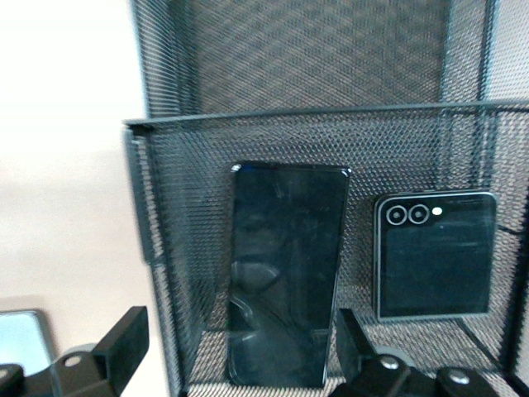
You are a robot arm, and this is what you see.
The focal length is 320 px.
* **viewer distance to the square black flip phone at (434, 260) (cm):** 19.6
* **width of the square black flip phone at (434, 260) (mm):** 71
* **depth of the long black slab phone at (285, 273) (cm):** 20.3
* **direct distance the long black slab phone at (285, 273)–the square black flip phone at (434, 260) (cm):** 9.2
